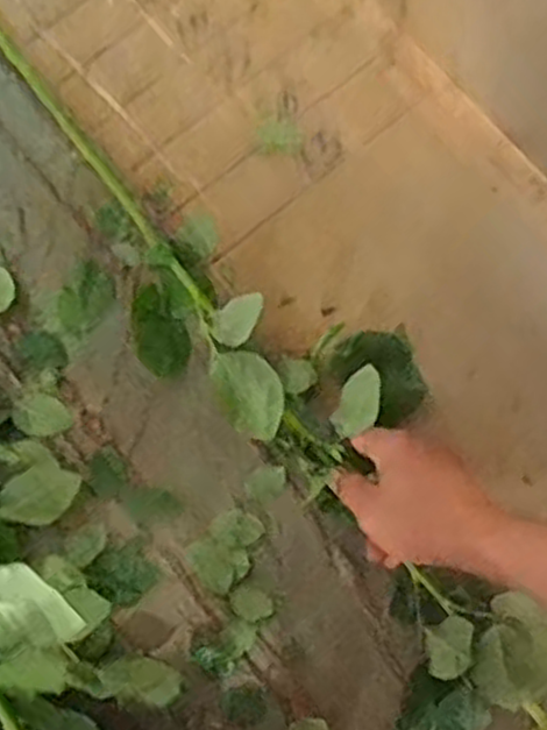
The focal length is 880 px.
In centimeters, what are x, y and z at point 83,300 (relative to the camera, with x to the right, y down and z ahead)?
(-13.9, -4.4, 68.5)

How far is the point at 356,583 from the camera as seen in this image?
0.596m

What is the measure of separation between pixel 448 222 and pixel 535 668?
0.338m

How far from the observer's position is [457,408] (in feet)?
2.081

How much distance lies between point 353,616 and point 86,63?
47.8 centimetres

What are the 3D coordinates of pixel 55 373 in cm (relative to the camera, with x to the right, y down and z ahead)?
(-15.8, 0.9, 67.1)

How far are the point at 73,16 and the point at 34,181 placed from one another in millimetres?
140

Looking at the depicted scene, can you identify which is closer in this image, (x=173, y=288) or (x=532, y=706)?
(x=532, y=706)

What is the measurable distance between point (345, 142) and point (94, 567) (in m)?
0.372

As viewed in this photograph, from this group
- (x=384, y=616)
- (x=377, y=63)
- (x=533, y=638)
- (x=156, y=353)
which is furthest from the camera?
(x=377, y=63)

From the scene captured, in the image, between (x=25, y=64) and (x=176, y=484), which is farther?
(x=25, y=64)

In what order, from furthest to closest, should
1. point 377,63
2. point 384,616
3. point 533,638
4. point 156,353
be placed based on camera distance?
point 377,63
point 156,353
point 384,616
point 533,638

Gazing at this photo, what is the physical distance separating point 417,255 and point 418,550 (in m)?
0.255

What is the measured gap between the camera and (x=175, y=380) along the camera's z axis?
0.659 meters

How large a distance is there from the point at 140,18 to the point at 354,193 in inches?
8.84

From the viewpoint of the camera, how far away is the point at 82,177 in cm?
71.9

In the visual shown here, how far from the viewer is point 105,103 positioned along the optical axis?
0.734 m

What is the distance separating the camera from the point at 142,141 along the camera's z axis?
721mm

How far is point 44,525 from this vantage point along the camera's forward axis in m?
0.621

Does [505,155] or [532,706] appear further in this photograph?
[505,155]

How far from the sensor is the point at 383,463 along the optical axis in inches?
21.55

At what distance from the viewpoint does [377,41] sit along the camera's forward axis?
0.732m

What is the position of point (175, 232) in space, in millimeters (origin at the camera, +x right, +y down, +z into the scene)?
(-72, -98, 701)
